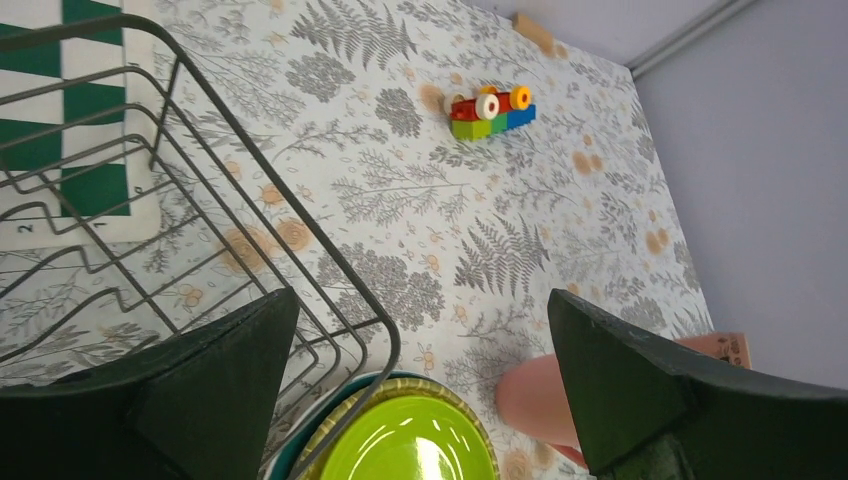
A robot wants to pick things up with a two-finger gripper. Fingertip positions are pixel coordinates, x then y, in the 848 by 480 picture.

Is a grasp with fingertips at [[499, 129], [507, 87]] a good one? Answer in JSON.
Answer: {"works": false, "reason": "slips"}

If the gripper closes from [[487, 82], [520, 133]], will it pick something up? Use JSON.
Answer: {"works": true}

